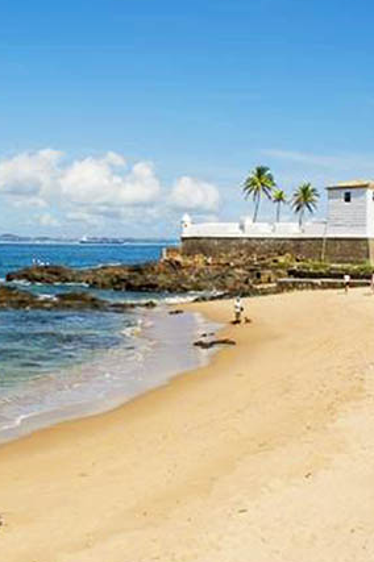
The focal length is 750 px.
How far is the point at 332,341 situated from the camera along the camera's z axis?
27.8m

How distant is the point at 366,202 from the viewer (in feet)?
216

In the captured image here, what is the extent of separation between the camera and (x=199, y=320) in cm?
3989

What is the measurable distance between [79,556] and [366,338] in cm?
1961

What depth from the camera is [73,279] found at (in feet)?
224

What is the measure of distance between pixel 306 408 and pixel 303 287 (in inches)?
1483

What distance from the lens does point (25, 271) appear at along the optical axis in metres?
69.9

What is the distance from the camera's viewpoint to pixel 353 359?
896 inches

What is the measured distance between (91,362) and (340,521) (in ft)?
58.0

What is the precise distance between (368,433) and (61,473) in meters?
5.62

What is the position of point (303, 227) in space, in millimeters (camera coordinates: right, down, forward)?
(10645, -4979, 70100)

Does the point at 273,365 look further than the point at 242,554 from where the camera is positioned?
Yes

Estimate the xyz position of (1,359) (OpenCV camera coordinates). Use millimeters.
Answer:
(-6612, 2832, 26637)

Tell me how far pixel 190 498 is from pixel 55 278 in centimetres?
5744

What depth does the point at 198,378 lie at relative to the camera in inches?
916

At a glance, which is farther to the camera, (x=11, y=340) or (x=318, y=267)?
(x=318, y=267)

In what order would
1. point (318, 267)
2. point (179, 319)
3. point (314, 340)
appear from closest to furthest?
point (314, 340) < point (179, 319) < point (318, 267)

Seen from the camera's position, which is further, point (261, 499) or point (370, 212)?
point (370, 212)

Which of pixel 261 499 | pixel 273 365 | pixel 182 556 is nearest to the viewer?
pixel 182 556

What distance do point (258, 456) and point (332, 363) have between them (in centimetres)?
979

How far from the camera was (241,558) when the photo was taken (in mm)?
8983

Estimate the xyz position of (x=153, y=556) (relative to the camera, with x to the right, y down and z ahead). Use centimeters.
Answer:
(-41, 329, 918)

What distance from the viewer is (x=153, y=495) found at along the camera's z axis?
11.7 meters
